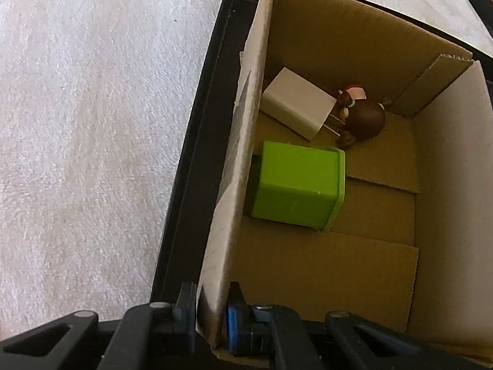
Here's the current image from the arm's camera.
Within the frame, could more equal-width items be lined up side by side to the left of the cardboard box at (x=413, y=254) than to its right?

yes

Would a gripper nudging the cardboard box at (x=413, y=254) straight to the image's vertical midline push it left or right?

left

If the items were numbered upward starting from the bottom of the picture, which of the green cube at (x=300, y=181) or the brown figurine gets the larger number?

the brown figurine

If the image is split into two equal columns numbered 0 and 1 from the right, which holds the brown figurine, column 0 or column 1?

column 0

